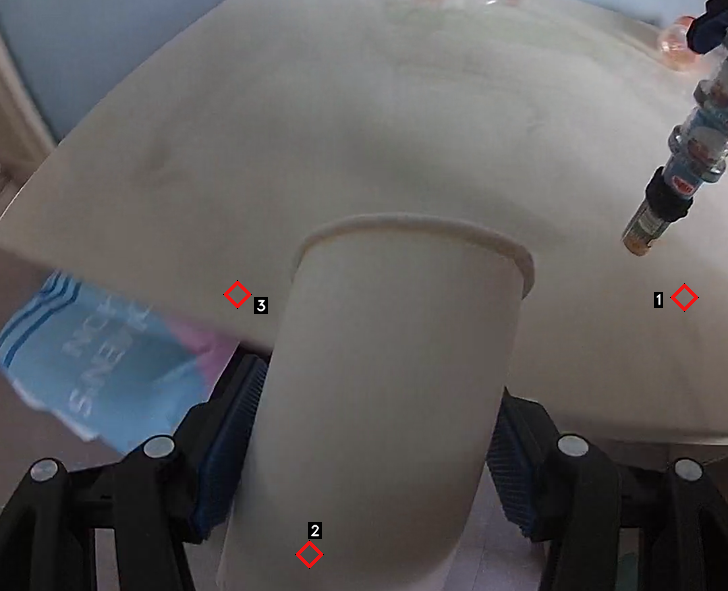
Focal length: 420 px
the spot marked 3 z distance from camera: 9 inches.
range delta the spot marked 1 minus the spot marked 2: 6 inches.
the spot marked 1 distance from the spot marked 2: 10 inches.
